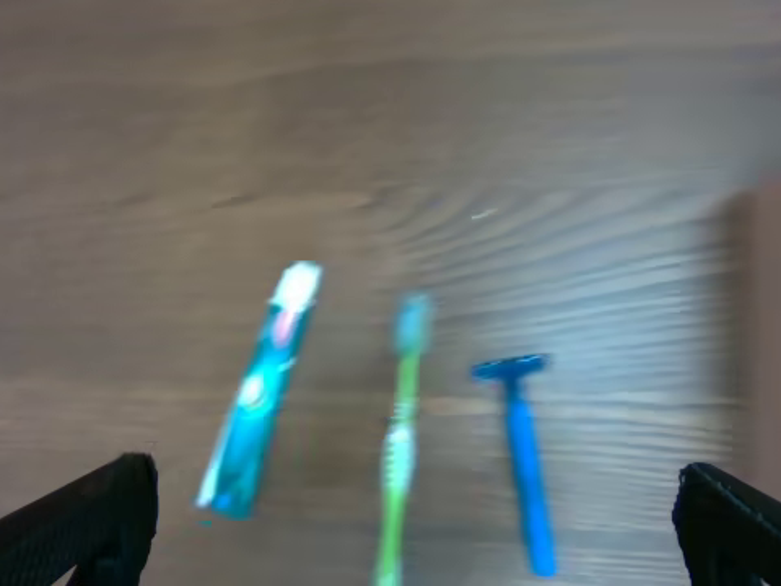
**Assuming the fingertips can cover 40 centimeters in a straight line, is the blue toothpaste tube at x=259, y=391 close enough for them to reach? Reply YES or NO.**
YES

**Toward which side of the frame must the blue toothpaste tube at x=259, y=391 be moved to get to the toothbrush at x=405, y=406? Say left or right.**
right

